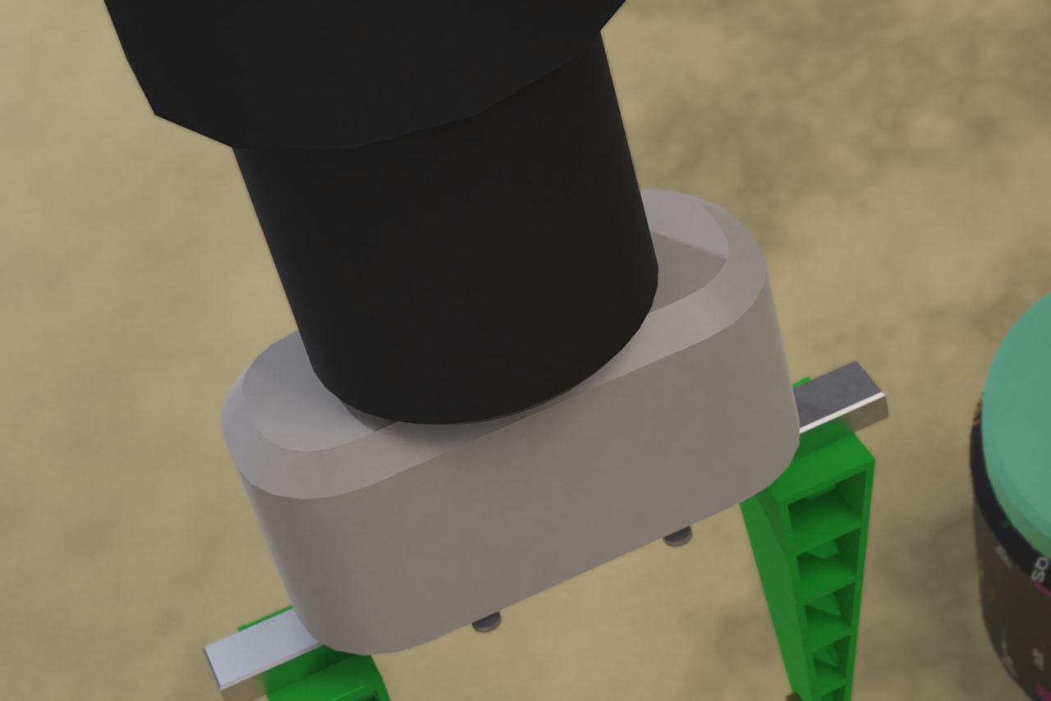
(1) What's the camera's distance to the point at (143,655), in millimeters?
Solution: The depth is 667 millimetres.
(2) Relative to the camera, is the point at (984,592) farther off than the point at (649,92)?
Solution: no
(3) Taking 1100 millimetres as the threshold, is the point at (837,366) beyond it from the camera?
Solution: no
